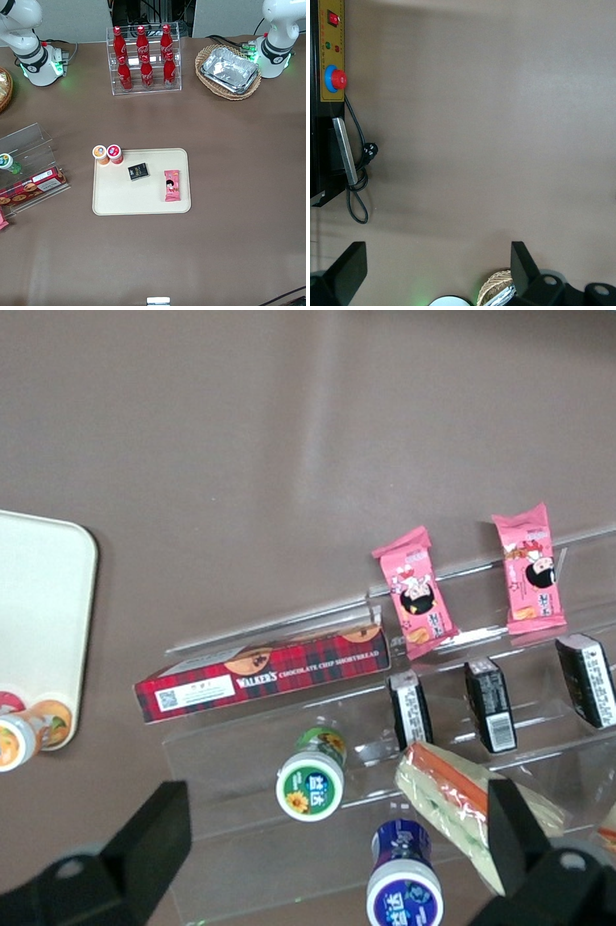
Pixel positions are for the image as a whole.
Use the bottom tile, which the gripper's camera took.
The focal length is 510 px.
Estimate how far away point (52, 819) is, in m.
0.602
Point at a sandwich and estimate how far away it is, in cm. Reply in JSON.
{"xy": [463, 801], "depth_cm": 38.0}
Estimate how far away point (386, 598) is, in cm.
56.2
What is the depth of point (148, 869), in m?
0.113
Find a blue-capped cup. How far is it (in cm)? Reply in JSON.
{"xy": [405, 892], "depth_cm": 35.9}
